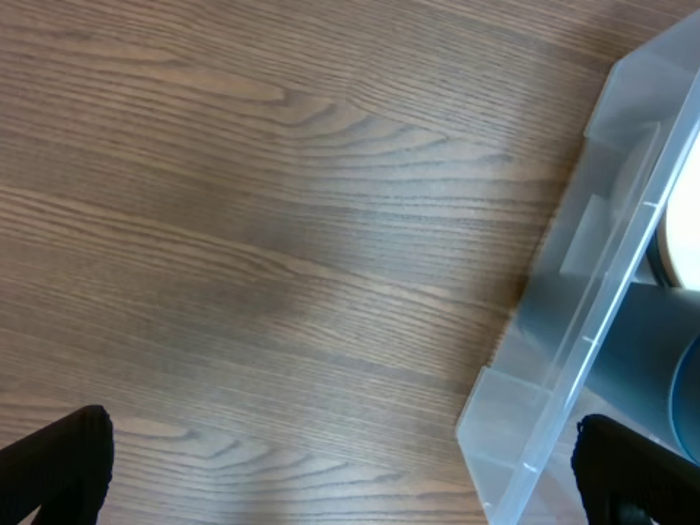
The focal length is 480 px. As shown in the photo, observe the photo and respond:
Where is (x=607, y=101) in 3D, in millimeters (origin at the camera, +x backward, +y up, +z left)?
(-365, 125, -199)

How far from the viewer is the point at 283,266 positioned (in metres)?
0.380

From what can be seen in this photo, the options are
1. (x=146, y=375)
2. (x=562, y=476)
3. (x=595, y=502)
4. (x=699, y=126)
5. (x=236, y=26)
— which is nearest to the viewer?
(x=595, y=502)

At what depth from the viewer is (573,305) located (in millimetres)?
293

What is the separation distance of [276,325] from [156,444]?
0.144 meters

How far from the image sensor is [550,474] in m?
0.422

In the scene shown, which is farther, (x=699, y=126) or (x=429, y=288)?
(x=429, y=288)

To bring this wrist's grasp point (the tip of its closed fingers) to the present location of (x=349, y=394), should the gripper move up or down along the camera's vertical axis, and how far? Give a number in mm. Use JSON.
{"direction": "down", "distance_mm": 77}

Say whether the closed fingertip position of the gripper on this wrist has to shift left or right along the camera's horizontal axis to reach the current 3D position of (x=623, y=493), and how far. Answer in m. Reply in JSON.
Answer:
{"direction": "right", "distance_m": 0.048}

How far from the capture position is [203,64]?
35.6cm

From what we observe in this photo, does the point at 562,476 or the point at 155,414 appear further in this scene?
the point at 562,476

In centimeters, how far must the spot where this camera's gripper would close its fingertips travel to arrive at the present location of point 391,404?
32.2

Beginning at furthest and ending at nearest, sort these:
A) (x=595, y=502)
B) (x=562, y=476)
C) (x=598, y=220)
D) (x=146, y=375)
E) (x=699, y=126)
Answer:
(x=562, y=476) → (x=146, y=375) → (x=598, y=220) → (x=699, y=126) → (x=595, y=502)

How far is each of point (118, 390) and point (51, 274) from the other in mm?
107

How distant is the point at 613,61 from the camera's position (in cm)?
37.4

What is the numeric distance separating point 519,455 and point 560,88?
0.279 meters

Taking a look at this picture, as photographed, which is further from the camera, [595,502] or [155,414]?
[155,414]

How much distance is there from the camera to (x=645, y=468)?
2.91 inches

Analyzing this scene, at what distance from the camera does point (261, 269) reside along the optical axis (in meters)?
0.379

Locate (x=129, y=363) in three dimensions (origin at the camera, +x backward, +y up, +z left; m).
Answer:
(-0.385, -0.083, 0.181)

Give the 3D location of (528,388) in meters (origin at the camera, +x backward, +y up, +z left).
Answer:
(-0.312, -0.083, -0.118)

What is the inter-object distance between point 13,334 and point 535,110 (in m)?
0.454

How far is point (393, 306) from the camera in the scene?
0.391m

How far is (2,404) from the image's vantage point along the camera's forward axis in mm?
383

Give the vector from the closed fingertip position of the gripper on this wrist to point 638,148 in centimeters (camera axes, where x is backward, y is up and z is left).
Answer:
(-19.4, 10.4, -17.8)

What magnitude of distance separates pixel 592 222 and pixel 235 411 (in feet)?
1.016

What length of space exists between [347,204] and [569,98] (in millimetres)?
196
